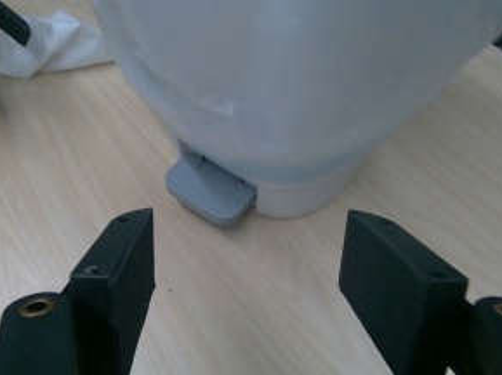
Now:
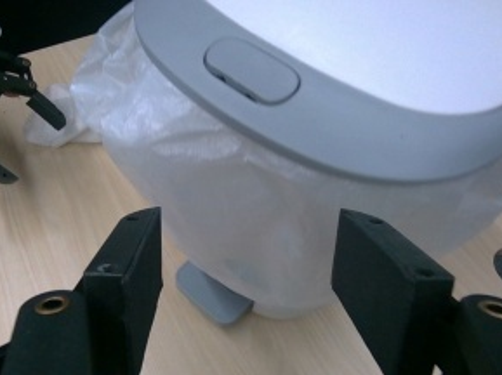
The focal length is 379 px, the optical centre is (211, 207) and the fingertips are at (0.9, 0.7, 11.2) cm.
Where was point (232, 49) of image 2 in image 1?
out of view
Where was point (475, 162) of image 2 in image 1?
out of view
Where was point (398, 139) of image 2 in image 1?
out of view
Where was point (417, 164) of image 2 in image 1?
out of view
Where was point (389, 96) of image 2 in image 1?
out of view
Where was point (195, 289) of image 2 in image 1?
[188, 189]
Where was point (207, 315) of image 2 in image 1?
[205, 218]
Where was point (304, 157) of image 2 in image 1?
out of view
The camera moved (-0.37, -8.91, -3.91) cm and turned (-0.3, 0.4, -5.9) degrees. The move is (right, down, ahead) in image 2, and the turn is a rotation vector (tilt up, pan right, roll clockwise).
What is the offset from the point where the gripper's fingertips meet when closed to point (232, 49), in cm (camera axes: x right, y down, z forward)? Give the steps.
In image 1: out of view, so can't triangulate
Depth by eye ≈ 15.3 cm
Right of the camera = (x − centre x) × depth / focal length = (232 − 211) × 15.3 / 379 = 0.8 cm
Down from the camera = (y − centre y) × depth / focal length = (49 − 207) × 15.3 / 379 = -6.4 cm
From the fingertips = (right, down, depth) − fingertips = (0.8, -6.4, 15.3) − (0.9, 0.7, 11.2) = (-0.1, -7.1, 4.1) cm
Between the fingers? no
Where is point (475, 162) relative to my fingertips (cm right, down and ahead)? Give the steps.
In image 1: out of view, so can't triangulate
Depth by eye ≈ 13.6 cm
Right of the camera ≈ 9.6 cm
Down from the camera ≈ -1.7 cm
From the fingertips = (right, down, depth) − fingertips = (9.6, -1.7, 13.6) − (0.9, 0.7, 11.2) = (8.7, -2.4, 2.4) cm
Between the fingers? no
